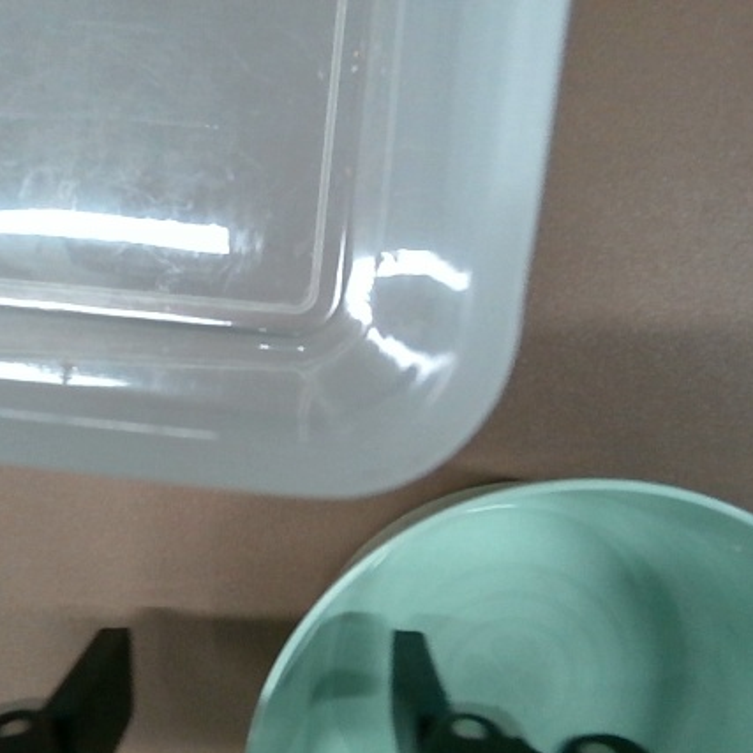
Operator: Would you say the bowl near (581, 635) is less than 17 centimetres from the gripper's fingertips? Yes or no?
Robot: Yes
